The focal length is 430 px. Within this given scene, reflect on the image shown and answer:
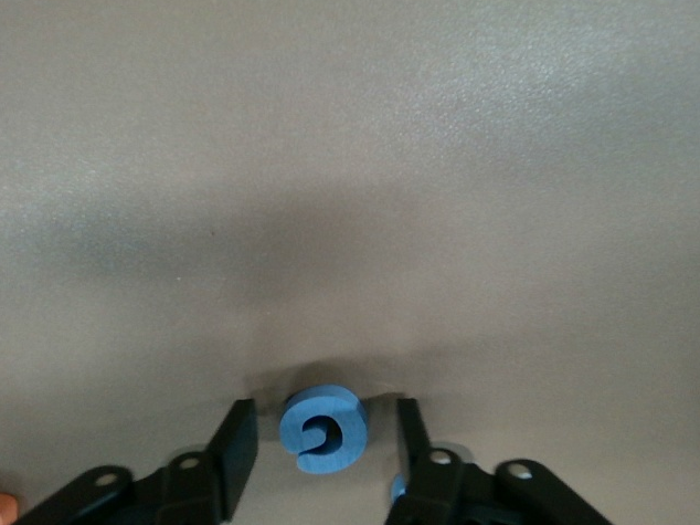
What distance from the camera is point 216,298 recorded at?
152mm

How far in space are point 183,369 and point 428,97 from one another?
129 millimetres

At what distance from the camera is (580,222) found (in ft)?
0.479

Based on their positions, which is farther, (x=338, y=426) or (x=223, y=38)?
(x=338, y=426)

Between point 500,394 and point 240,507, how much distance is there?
0.371 feet

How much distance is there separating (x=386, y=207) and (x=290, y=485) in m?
0.116

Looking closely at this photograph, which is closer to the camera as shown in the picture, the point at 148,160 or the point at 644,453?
the point at 148,160

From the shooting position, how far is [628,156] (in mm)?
141

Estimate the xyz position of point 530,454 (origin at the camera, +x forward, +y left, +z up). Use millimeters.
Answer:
(165, -71, -75)

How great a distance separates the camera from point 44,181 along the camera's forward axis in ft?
0.472

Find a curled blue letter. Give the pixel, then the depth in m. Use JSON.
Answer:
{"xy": [324, 429], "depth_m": 0.158}

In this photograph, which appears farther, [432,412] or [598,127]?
[432,412]

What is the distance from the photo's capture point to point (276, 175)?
0.143 metres

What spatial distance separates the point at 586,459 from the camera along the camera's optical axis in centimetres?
16.5

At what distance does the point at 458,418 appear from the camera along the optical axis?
0.162m

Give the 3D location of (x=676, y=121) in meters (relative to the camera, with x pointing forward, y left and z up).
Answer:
(0.139, -0.108, 0.047)

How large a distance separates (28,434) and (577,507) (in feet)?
0.620

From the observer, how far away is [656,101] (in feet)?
0.451
